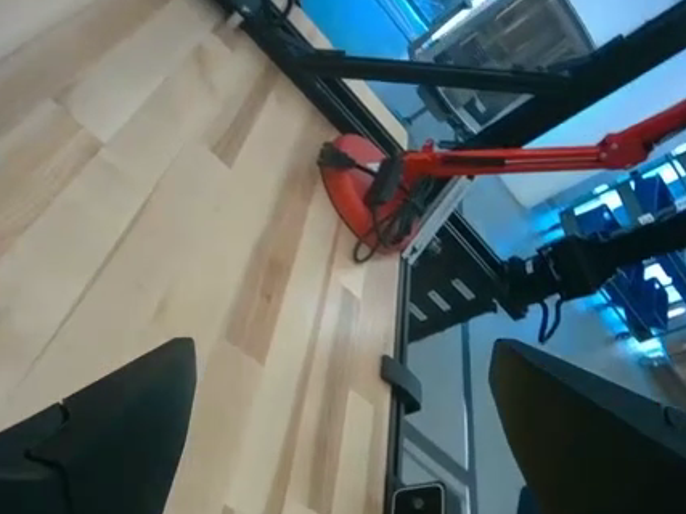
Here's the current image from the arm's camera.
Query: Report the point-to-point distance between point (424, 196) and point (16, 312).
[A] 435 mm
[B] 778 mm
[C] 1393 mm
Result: A
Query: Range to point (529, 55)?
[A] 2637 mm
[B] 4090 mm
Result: A
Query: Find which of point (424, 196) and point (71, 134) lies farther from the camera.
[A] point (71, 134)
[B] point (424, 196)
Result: B
